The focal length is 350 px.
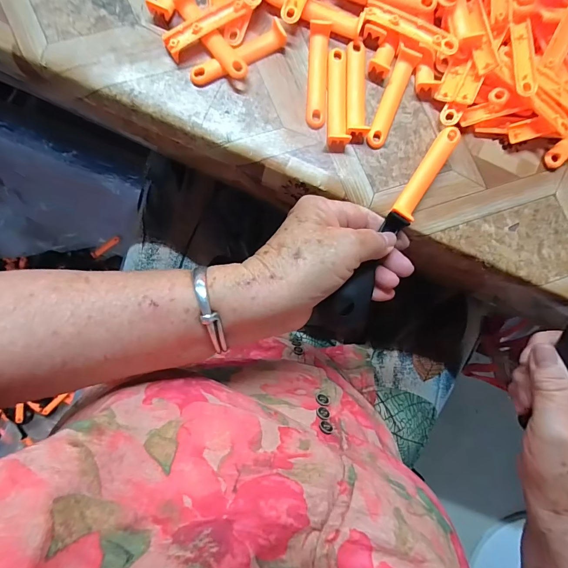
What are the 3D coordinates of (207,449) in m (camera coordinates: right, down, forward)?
(-0.043, 0.093, 0.195)

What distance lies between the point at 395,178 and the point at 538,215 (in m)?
0.12

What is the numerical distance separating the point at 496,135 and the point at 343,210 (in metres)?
0.15

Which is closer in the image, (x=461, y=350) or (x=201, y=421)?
(x=201, y=421)

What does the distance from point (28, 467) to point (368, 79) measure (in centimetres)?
31.9

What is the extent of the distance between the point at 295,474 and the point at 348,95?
0.26 metres

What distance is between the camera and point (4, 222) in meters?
0.74

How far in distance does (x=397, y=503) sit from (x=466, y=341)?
261 mm

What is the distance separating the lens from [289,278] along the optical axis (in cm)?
20.0

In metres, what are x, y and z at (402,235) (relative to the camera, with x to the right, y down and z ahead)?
(0.091, -0.038, 0.270)

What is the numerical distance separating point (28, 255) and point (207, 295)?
81.5cm

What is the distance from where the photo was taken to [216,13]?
0.26m

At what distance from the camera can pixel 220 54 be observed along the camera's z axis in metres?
0.26

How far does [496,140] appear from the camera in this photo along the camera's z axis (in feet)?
0.91

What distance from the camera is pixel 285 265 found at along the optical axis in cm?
20.1

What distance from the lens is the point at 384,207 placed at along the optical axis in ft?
0.87

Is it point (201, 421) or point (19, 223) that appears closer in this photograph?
point (201, 421)

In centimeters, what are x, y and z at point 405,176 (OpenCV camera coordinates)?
(9.3, -8.2, 26.7)

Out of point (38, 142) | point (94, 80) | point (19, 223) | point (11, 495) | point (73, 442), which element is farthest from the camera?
point (19, 223)

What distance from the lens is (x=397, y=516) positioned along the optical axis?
20.8 cm

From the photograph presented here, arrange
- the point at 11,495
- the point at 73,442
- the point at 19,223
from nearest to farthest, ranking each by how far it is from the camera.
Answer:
the point at 11,495, the point at 73,442, the point at 19,223

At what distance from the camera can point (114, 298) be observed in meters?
0.19
